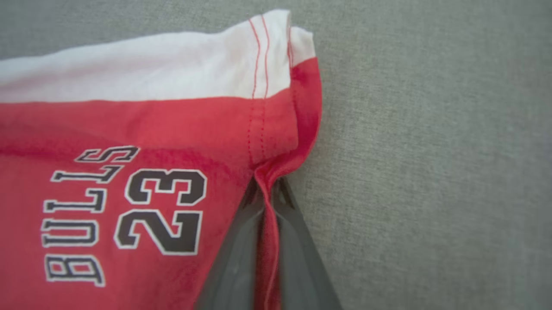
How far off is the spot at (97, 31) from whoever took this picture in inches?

4.5

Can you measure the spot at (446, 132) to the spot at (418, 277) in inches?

2.5

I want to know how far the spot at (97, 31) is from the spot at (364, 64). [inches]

5.8

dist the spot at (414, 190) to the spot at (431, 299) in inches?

1.7

